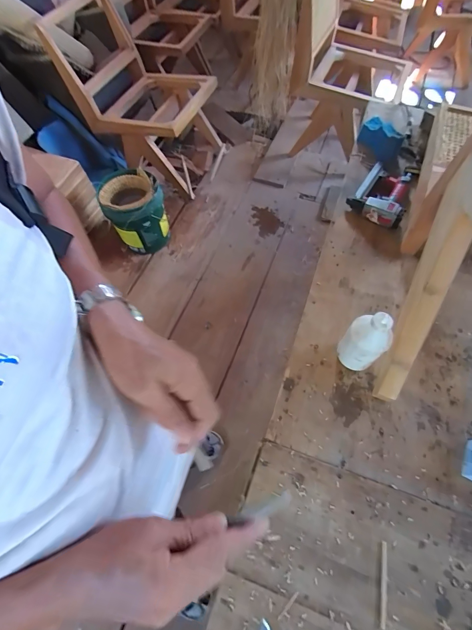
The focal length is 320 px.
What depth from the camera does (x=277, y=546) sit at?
517 millimetres

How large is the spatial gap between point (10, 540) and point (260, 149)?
2402 mm

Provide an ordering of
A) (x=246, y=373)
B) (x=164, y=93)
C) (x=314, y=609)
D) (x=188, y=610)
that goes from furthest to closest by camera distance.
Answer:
(x=164, y=93), (x=246, y=373), (x=188, y=610), (x=314, y=609)

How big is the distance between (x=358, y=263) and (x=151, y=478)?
0.652 m

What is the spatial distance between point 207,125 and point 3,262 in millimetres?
2220

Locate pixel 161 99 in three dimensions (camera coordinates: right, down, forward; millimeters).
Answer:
(-501, -1476, 2167)

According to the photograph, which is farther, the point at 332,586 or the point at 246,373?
the point at 246,373

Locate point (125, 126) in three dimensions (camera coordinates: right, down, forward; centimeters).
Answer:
(-58.7, -100.9, 170.3)

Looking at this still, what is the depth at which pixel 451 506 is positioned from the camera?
53.4 centimetres

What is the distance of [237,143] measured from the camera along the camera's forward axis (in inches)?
91.60

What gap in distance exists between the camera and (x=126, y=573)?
246 mm

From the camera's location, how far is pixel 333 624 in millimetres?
472

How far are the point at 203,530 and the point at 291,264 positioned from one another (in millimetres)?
1517

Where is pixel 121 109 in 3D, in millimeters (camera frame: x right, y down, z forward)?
(-629, -1133, 1758)

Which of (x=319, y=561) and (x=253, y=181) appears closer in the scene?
(x=319, y=561)

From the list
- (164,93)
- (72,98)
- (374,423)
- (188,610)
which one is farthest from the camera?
(164,93)

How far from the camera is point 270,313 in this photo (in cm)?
158.8

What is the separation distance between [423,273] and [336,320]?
0.210m

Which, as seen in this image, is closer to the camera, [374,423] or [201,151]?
[374,423]

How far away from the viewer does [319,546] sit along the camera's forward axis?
0.515 metres

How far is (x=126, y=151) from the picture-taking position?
6.442 ft

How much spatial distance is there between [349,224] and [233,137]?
187.7 cm

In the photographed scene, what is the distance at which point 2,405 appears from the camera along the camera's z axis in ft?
0.703
